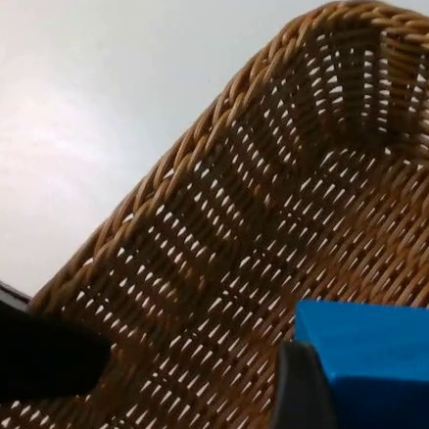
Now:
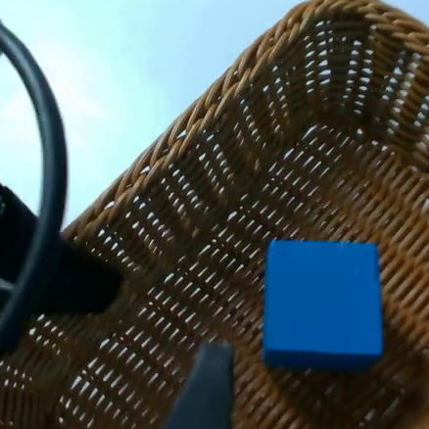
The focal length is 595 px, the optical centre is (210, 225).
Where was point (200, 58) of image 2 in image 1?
[177, 86]
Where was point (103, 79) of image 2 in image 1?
[80, 121]
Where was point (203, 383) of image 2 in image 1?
on the gripper
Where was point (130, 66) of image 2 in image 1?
[106, 103]
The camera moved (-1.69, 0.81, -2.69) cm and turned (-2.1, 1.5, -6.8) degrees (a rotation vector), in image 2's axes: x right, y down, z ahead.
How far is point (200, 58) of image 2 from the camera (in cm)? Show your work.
Match in image 1: (177, 86)
Lens distortion: small
Corrected for the turn = (177, 86) rotated by (2.1, -1.5, 6.8) degrees = (179, 59)
Parallax in x = 179 - 200 = -21 px
Pixels from centre = 179 - 210 = -31 px
Depth = (focal length · move right - pixels from centre · move ahead) / parallax = (595 · (-1.69) - (-31) · (-2.69)) / (-21) = (-1005.55 - 83.39) / (-21) = -1088.94 / (-21) = 51.9 cm
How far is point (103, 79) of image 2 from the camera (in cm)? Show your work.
Match in image 1: (80, 121)
Lens distortion: small
Corrected for the turn = (80, 121) rotated by (2.1, -1.5, 6.8) degrees = (77, 82)
Parallax in x = 77 - 103 = -26 px
Pixels from centre = 77 - 210 = -133 px
Depth = (focal length · move right - pixels from centre · move ahead) / parallax = (595 · (-1.69) - (-133) · (-2.69)) / (-26) = (-1005.55 - 357.77) / (-26) = -1363.32 / (-26) = 52.4 cm
